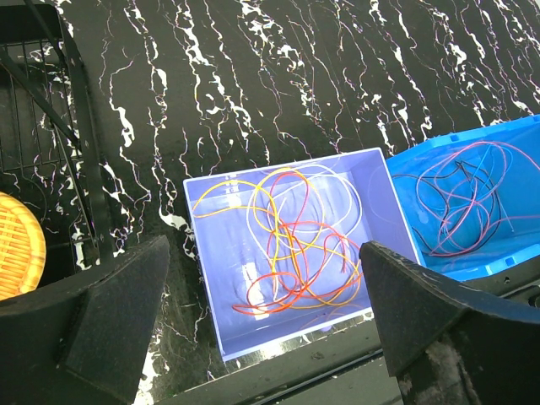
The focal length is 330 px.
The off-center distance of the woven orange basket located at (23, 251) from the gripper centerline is 21cm left.
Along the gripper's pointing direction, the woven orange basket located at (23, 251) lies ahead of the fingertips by 7cm.
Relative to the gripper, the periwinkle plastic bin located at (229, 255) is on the left.
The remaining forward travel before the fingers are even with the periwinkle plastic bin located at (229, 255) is 12cm.
